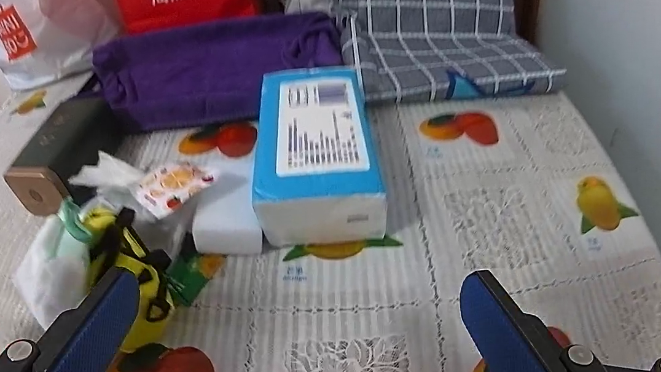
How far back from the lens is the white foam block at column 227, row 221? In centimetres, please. 26.4 centimetres.
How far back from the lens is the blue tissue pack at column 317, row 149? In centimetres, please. 27.0 centimetres.
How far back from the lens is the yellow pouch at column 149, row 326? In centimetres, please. 22.1 centimetres.
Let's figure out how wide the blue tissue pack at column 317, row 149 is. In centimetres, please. Around 8.7 centimetres across.
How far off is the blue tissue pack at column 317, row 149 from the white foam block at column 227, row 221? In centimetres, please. ~8.2 centimetres
